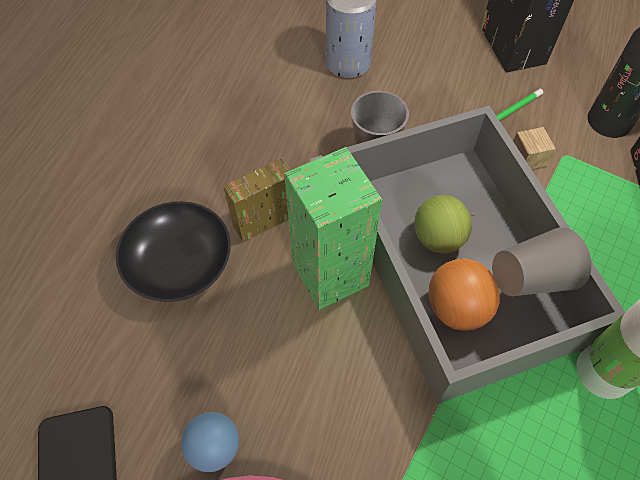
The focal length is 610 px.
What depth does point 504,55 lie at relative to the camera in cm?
88.1

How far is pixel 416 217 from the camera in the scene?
28.16 inches

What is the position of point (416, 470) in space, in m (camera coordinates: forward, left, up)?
(0.620, -0.098, -0.233)

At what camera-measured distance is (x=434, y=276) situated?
26.19 inches

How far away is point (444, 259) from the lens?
73.5 centimetres

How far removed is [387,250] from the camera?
660mm

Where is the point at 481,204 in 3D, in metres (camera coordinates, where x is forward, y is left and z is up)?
(0.774, -0.204, 0.045)

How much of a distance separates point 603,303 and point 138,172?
58.0cm

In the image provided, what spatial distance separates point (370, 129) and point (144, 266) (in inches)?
13.41

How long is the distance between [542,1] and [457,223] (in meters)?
0.33

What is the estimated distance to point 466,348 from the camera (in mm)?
680

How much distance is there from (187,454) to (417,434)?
0.768ft

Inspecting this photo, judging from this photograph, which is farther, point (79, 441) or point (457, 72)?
point (457, 72)

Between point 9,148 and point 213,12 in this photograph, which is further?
point 213,12

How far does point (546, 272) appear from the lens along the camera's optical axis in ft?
2.01

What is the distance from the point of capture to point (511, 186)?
29.49 inches

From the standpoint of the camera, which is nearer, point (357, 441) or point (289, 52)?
point (357, 441)
